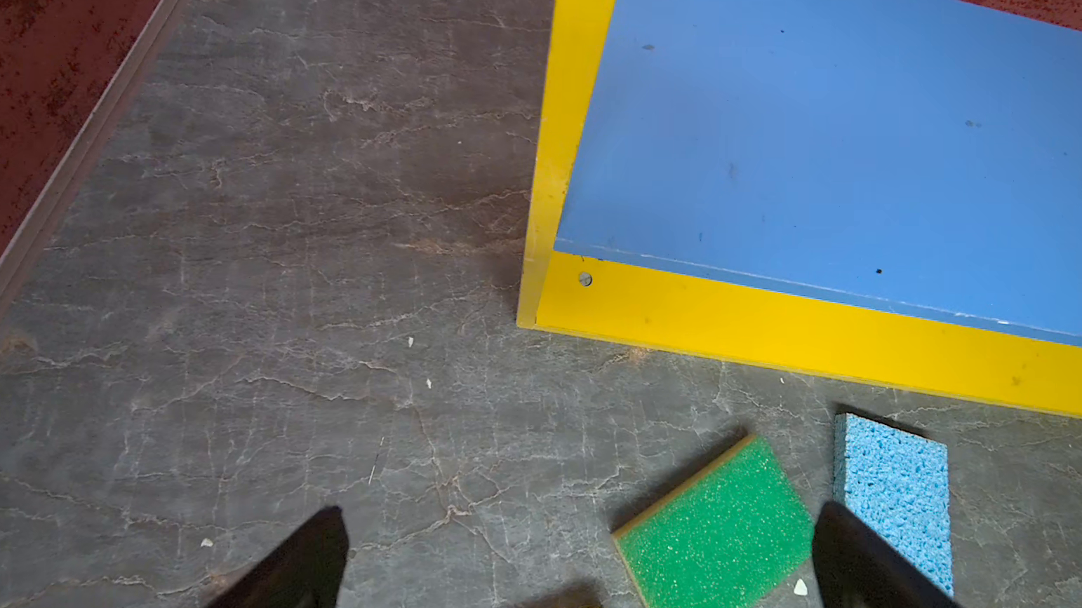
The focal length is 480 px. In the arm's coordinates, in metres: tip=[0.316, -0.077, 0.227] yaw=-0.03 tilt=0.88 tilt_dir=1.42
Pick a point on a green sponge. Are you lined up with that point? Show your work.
Green sponge: pixel (713, 544)
Spot straight below the gripper: (522, 499)
Offset right in the picture ≈ 0.114 m
Offset up in the picture ≈ -0.024 m
Picture right, in the arm's axes = (cos(yaw), sin(yaw)) = (cos(-0.03), sin(-0.03)) = (1.000, -0.030)
Picture up, in the arm's axes = (-sin(yaw), cos(yaw)) = (0.030, 1.000)
Move = offset right * picture right + offset up * picture up = 0.114 * (1.000, -0.030) + (-0.024) * (0.030, 1.000) = (0.113, -0.027) m
Target = tip + move = (0.316, -0.077) + (0.113, -0.027) = (0.429, -0.104) m
Length of the move = sqrt(0.113^2 + (-0.027)^2) = 0.116 m
Lined up (within 0.02 m)? 0.116 >= 0.02, so no
